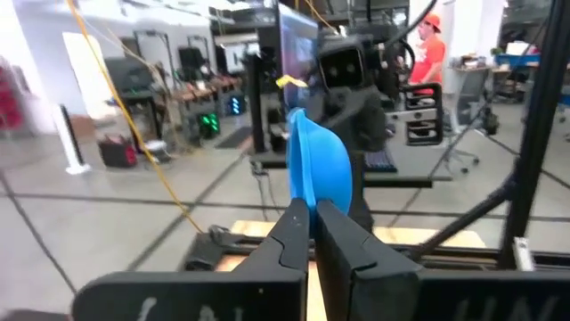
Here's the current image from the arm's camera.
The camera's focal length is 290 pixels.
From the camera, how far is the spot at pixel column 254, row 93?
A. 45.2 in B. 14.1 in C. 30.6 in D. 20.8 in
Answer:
A.
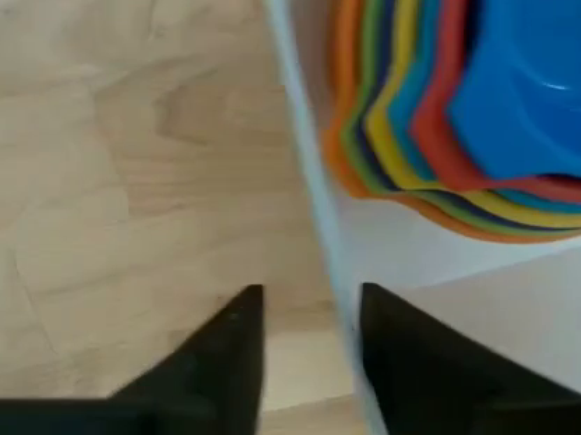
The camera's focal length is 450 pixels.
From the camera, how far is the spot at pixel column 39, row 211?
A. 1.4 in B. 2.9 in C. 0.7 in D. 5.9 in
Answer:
D.
